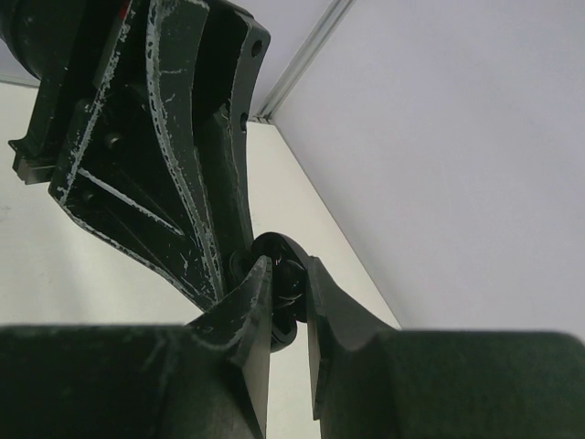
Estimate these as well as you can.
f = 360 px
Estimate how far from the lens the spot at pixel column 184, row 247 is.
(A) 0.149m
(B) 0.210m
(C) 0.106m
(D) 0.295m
(A)
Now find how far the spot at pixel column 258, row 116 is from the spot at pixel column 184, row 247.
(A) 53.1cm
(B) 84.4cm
(B)
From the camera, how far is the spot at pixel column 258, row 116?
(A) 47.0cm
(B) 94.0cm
(B)
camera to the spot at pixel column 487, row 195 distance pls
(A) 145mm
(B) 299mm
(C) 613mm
(C)
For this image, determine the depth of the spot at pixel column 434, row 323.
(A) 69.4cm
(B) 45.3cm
(A)
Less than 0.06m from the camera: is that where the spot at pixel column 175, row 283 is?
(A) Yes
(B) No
(B)
